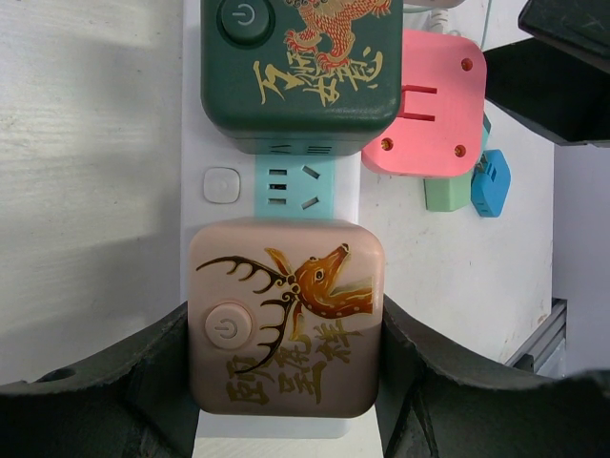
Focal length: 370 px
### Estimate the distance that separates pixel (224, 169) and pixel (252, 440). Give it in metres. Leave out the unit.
0.164

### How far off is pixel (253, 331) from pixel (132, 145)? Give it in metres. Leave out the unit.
0.110

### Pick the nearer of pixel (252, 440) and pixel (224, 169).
pixel (224, 169)

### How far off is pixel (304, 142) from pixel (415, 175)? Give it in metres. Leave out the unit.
0.077

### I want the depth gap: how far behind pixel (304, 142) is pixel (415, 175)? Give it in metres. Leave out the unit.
0.058

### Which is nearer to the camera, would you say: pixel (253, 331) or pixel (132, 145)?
pixel (253, 331)

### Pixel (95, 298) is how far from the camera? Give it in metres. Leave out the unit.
0.156

